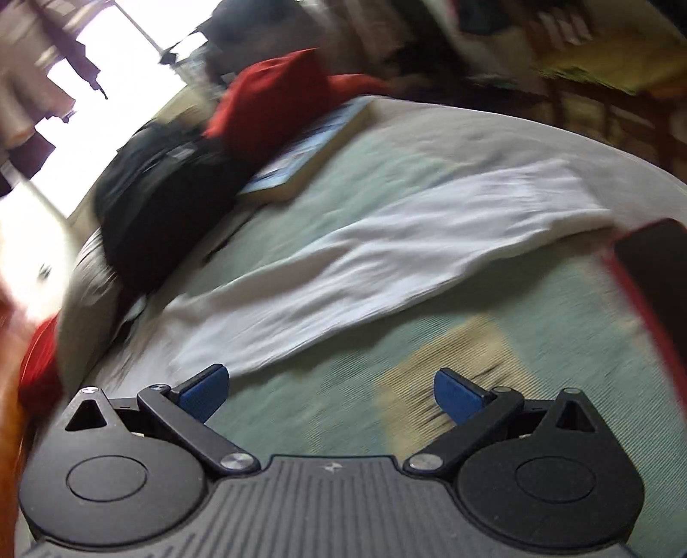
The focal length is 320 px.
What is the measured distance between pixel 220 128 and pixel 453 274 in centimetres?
69.0

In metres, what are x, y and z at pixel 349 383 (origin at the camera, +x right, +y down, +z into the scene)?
(0.010, 0.052, 0.182)

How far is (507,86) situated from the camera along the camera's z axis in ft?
3.853

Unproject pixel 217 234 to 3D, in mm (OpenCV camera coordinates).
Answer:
(-213, -112, 558)

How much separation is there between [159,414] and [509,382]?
0.139 m

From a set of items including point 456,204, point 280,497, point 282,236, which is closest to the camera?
point 280,497

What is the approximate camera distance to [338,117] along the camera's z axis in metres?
0.531

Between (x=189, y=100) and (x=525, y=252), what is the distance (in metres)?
2.462

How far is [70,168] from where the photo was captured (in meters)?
1.819

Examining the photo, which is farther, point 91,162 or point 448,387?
point 91,162

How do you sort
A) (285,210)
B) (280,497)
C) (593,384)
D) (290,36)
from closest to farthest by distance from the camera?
(280,497), (593,384), (285,210), (290,36)

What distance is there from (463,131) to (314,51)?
49.4cm

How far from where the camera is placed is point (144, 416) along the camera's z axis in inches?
2.92

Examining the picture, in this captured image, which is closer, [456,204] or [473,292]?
[473,292]

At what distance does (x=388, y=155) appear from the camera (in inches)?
14.11

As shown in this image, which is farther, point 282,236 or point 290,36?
point 290,36

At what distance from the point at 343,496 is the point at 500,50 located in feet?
5.756

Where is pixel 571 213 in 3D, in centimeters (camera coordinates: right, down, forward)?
(14.4, -4.8, 14.8)

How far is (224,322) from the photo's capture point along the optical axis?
32.3 cm

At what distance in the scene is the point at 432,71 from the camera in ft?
4.328

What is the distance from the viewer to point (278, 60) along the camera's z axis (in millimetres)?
710

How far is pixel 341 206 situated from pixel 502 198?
0.185 meters

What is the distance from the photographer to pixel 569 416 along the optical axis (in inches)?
2.78
